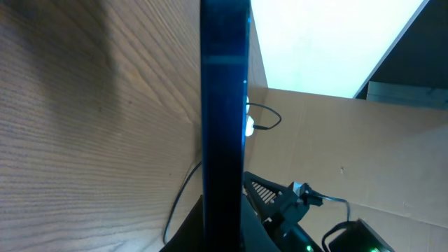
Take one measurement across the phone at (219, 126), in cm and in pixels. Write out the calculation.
Physical size ≈ 1.0 cm
Endpoints: (201, 126), (244, 126)
Apparent size = 244 − 201 = 43 px
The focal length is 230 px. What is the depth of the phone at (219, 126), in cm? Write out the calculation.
Distance = focal length × physical size / apparent size = 230 × 1.0 / 43 = 5.3 cm
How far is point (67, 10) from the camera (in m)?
0.163
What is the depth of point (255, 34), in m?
0.674
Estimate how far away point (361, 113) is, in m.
0.934
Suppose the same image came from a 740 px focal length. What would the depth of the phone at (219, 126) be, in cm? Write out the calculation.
Distance = focal length × physical size / apparent size = 740 × 1.0 / 43 = 17.2 cm
